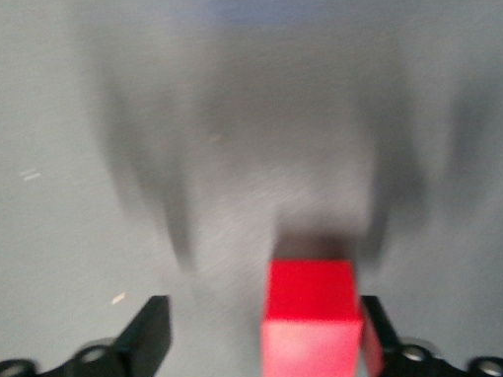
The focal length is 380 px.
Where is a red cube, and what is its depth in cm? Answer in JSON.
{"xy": [313, 321], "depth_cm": 12.9}
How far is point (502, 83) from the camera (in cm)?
12.8
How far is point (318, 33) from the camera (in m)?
0.123
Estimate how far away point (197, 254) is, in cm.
16.0
